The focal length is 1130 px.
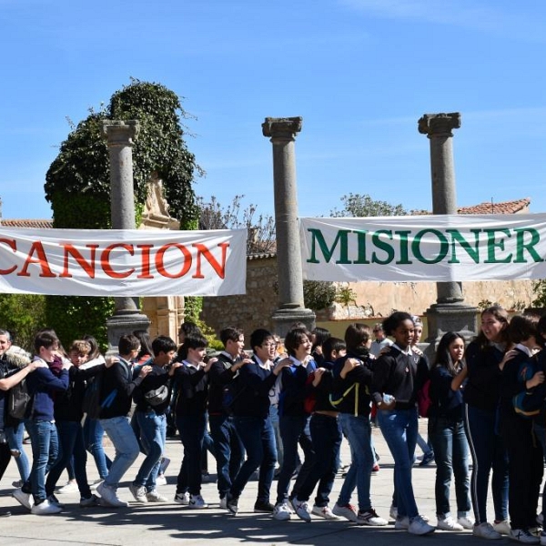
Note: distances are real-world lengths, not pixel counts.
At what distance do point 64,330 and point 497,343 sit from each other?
694 inches

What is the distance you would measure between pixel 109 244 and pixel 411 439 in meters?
8.59

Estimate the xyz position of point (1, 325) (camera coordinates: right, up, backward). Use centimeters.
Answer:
(-1093, -211, -4566)

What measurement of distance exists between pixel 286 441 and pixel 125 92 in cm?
1802

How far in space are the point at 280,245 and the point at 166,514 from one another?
33.0ft

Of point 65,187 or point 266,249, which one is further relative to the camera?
point 266,249

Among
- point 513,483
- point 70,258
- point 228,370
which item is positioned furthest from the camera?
point 70,258

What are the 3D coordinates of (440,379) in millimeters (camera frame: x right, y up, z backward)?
(1384, -874, -9352)

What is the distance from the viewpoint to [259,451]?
10.1 m

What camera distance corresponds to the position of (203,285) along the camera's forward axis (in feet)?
56.3

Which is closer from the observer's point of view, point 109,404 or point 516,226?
point 109,404

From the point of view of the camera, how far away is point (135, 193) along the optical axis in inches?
988

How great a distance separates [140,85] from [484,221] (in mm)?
11498

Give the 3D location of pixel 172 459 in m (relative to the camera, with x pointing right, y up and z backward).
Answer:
(-1.32, -2.45, -14.95)

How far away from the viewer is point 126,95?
87.6 ft

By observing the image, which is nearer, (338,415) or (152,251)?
(338,415)

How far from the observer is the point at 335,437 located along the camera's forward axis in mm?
9953

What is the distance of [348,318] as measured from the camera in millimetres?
35562

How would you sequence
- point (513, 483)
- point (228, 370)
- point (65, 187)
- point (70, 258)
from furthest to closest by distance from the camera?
point (65, 187) > point (70, 258) > point (228, 370) > point (513, 483)

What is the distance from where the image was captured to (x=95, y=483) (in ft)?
41.0

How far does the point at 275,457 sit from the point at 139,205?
615 inches

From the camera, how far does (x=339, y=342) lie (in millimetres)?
10336

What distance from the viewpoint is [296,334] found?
395 inches
